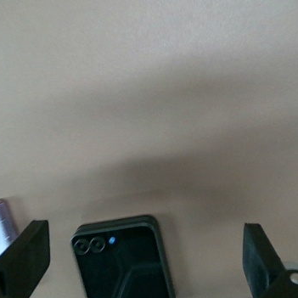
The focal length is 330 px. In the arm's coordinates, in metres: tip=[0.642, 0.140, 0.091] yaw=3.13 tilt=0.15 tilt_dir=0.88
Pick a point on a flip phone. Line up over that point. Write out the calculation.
Flip phone: pixel (123, 261)
Spot straight below the gripper: (166, 158)
Gap right in the picture ≈ -0.035 m
Gap up in the picture ≈ -0.083 m
Picture right, in the arm's axes = (cos(yaw), sin(yaw)) = (cos(3.13), sin(3.13)) = (-1.000, 0.012)
Picture up, in the arm's axes = (-sin(yaw), cos(yaw)) = (-0.012, -1.000)
Move = gap right × picture right + gap up × picture up = -0.035 × (-1.000, 0.012) + (-0.083) × (-0.012, -1.000) = (0.036, 0.083) m
Target = tip + move = (0.642, 0.140) + (0.036, 0.083) = (0.678, 0.223) m
Distance to move = √(0.036² + 0.083²) = 0.090 m
Lined up before the move (within 0.02 m)? 0.090 ≥ 0.02, so no
